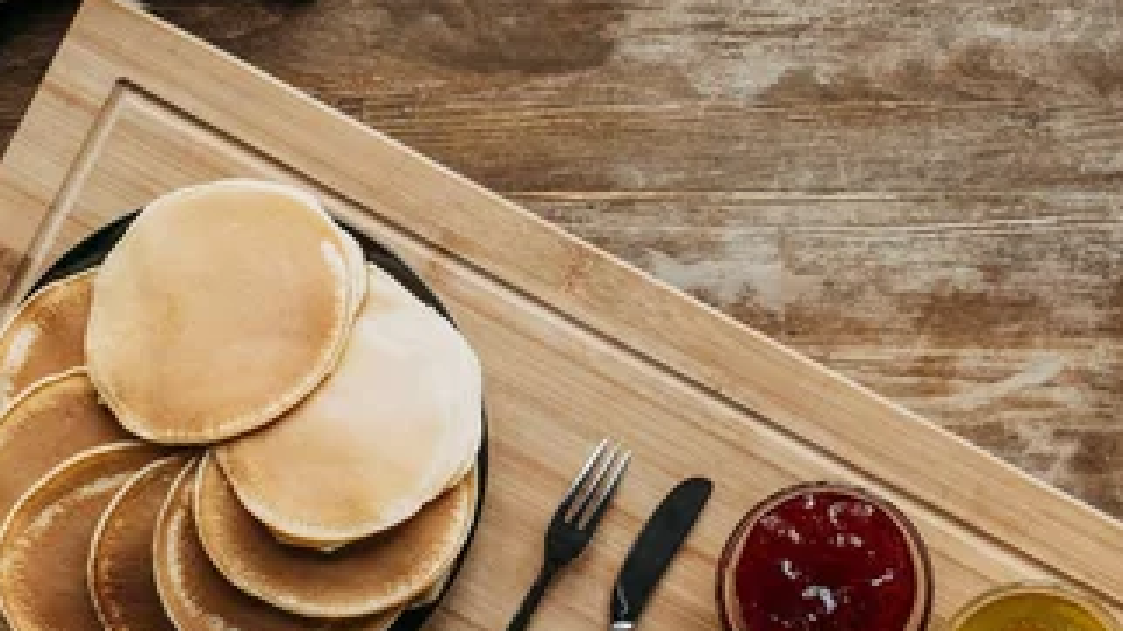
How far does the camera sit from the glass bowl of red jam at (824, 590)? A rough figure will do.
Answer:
The depth is 1.2 m.
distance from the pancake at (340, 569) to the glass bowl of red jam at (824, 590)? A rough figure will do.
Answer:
About 0.2 m apart.
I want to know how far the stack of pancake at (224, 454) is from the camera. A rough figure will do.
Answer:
It's roughly 1.2 m from the lens.
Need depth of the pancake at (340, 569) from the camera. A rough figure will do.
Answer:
Estimated at 1.2 m.
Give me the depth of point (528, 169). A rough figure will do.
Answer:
I'd estimate 1.3 m.
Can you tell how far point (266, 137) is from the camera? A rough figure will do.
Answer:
About 1.2 m.
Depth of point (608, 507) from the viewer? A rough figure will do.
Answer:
That's 1.2 m.
